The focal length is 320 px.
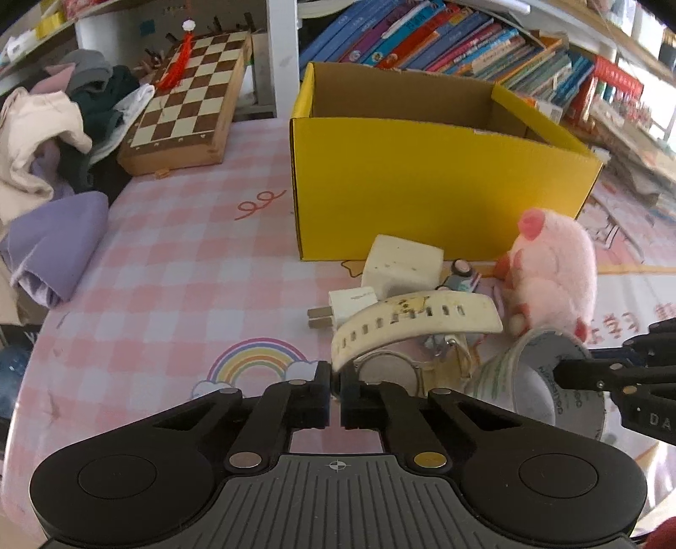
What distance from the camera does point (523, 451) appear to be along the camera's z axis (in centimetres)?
5.6

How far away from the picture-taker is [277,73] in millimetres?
393

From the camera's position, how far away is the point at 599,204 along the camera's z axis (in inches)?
13.82

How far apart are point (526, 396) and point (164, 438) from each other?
0.186 metres

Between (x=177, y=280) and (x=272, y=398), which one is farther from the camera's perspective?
(x=177, y=280)

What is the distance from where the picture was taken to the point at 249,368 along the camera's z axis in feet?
0.621

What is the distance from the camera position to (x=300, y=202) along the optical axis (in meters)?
0.203

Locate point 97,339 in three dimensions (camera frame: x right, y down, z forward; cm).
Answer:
(-19.2, 3.8, 19.4)

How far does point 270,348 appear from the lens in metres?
0.199

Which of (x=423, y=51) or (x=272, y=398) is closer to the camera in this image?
(x=272, y=398)

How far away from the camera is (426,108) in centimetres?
33.1

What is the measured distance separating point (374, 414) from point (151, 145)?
1.290ft

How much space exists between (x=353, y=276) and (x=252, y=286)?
0.076 meters

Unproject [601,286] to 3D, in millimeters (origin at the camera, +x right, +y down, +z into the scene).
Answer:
(271, -5, 242)

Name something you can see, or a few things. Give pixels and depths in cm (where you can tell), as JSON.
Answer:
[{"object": "purple cloth", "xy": [55, 245]}, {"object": "white plug", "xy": [350, 304]}, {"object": "folded chessboard", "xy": [190, 105], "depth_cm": 32.5}, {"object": "white cube charger", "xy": [401, 266], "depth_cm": 20.7}, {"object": "open yellow box", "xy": [422, 186], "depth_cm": 19.4}, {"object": "white watch strap", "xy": [418, 321], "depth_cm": 11.5}]

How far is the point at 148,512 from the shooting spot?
3.8 centimetres

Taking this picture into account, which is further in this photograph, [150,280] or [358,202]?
[150,280]

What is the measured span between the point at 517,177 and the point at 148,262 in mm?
306
